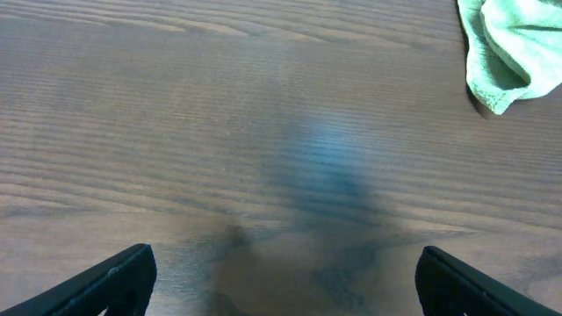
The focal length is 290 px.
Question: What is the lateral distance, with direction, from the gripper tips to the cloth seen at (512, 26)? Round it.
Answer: right 24 cm

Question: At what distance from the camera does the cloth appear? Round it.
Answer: around 30 cm

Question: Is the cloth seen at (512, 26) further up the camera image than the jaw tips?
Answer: yes

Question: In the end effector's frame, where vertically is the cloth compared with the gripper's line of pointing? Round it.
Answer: up 7 cm

